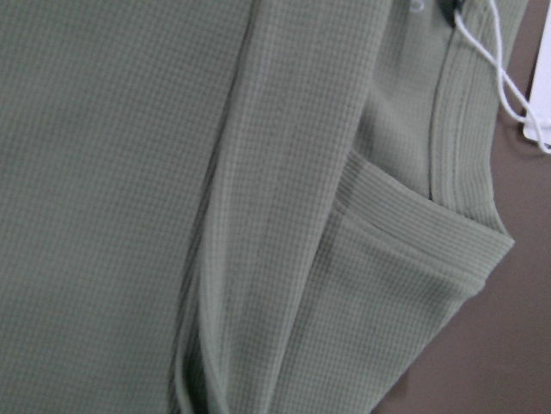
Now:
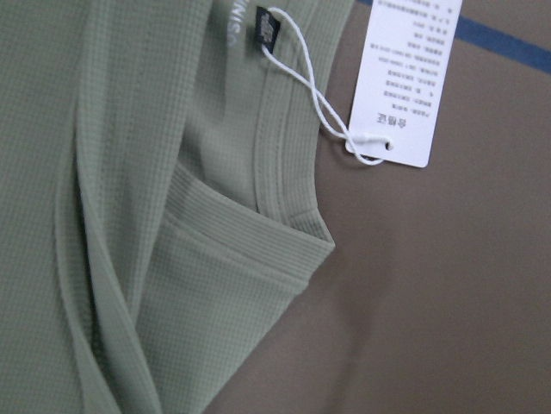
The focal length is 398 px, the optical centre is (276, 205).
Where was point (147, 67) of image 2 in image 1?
[329, 32]
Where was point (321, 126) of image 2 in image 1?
[500, 108]
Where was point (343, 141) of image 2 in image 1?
[521, 125]
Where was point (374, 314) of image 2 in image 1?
[538, 319]
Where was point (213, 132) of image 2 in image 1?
[391, 110]
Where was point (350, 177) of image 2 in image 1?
[524, 166]
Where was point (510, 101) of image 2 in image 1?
out of view
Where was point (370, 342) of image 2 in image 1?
[531, 351]
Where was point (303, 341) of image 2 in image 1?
[464, 349]
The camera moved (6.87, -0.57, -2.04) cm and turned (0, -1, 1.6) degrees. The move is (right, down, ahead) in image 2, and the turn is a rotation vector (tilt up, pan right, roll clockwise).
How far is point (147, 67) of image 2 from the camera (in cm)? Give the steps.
Same point in image 1: (329, 32)
Lens distortion: small
Corrected for the turn = (329, 32) rotated by (0, 1, -1.6) degrees = (331, 30)
Parallax in x = 331 - 147 = 184 px
Pixels from centre = 331 - 276 = 55 px
Depth = (focal length × move right - pixels from centre × move ahead) / parallax = (398 × 6.87 - 55 × (-2.04)) / 184 = (2734.26 - (-112.2)) / 184 = 2846.46 / 184 = 15.5 cm
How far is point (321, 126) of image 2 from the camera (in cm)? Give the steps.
Same point in image 1: (500, 108)
Lens distortion: small
Corrected for the turn = (500, 108) rotated by (0, 1, -1.6) degrees = (506, 101)
Parallax in x = 506 - 321 = 185 px
Pixels from centre = 506 - 276 = 230 px
Depth = (focal length × move right - pixels from centre × move ahead) / parallax = (398 × 6.87 - 230 × (-2.04)) / 185 = (2734.26 - (-469.2)) / 185 = 3203.46 / 185 = 17.3 cm
